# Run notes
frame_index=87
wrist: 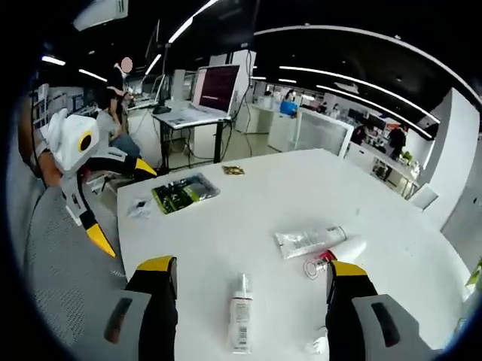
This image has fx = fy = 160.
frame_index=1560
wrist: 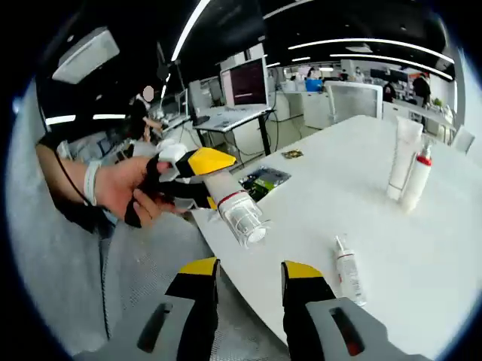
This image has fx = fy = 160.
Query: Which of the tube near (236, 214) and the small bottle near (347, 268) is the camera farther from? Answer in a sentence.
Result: Of the pair the tube near (236, 214) and the small bottle near (347, 268), the one farther out is the small bottle.
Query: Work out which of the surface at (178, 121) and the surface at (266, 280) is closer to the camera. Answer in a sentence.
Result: Of the surface at (178, 121) and the surface at (266, 280), the one in front from the camera's view is the surface at (266, 280).
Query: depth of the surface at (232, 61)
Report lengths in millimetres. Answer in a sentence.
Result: From where the picture was taken, the surface at (232, 61) is about 3130 millimeters away.
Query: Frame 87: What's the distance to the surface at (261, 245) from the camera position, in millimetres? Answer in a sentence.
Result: The surface at (261, 245) has a depth from the camera of 287 millimeters.
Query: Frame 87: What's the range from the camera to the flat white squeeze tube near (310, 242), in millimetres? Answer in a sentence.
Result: In camera coordinates, the flat white squeeze tube near (310, 242) has a depth of 287 millimeters.
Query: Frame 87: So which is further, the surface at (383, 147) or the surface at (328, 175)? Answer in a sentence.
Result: Of the surface at (383, 147) and the surface at (328, 175), the one sitting further away is the surface at (383, 147).
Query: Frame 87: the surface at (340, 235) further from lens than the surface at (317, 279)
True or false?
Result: True
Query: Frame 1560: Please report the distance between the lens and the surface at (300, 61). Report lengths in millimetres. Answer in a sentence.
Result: In camera coordinates, the surface at (300, 61) has a depth of 3892 millimeters.
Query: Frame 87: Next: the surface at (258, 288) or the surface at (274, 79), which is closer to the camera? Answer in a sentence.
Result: In the depth comparison of the surface at (258, 288) and the surface at (274, 79), the closer one is the surface at (258, 288).
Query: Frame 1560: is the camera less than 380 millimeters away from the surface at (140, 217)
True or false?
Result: True
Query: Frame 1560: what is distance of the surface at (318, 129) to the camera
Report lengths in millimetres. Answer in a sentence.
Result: By my estimate, the surface at (318, 129) is 2634 millimeters from the camera.
